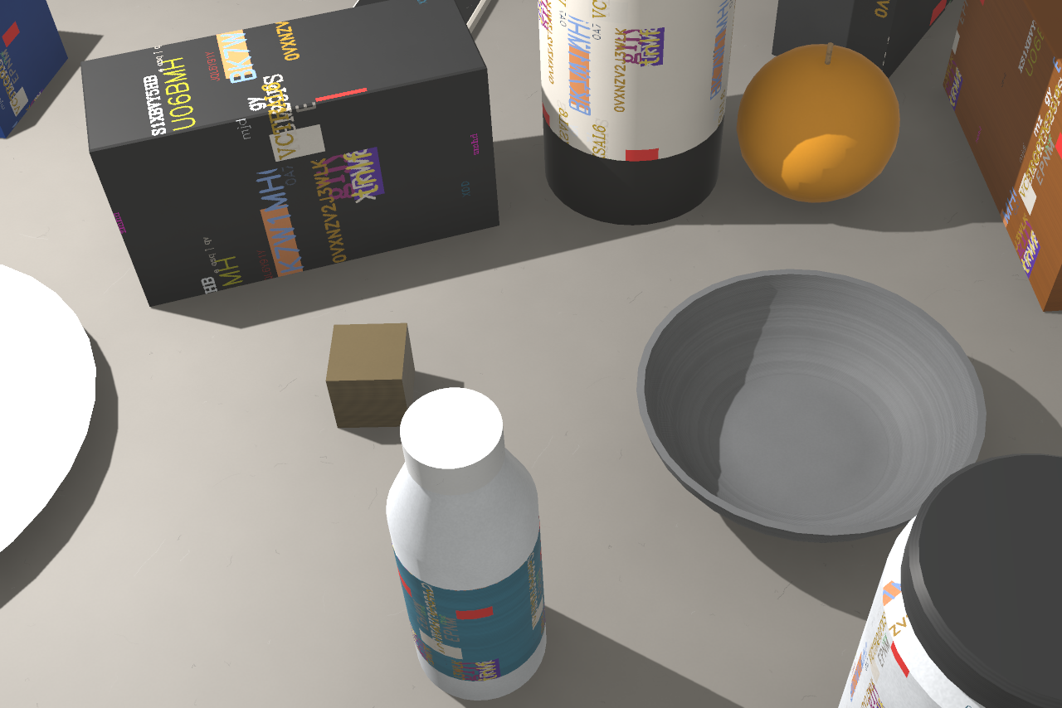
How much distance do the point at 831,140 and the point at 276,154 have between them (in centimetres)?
24.5

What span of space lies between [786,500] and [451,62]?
233 mm

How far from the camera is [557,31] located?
53.9 centimetres

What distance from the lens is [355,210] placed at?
56.9cm

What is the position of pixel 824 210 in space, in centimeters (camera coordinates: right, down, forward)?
(14.2, -7.0, 60.1)

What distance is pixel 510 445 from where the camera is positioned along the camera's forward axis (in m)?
0.515

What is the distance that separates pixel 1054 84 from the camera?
1.721ft

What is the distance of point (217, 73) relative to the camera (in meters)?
0.537

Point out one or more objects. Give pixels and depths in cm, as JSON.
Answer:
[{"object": "block", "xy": [370, 375], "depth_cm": 50.2}, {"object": "bottle", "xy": [468, 547], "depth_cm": 37.1}]

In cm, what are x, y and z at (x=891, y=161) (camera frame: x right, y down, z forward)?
(18.1, -9.7, 62.3)

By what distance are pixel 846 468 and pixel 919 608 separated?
0.204 m

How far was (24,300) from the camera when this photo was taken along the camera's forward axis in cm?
56.2

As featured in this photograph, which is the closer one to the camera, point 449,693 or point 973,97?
point 449,693

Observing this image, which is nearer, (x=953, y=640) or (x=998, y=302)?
(x=953, y=640)

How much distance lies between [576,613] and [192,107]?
0.863ft

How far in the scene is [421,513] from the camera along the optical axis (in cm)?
37.0

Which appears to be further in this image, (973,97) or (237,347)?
(973,97)

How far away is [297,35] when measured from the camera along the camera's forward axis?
554 mm
